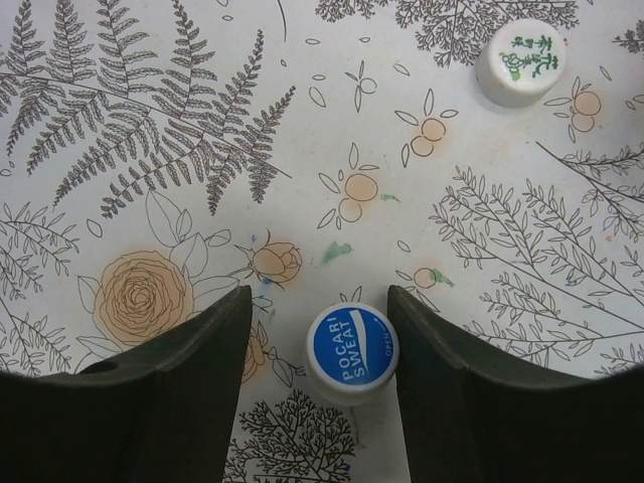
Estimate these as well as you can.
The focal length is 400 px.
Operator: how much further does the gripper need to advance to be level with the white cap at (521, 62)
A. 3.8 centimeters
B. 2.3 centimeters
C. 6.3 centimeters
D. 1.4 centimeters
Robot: C
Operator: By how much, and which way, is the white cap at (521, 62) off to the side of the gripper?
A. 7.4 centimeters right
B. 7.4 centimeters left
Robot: A
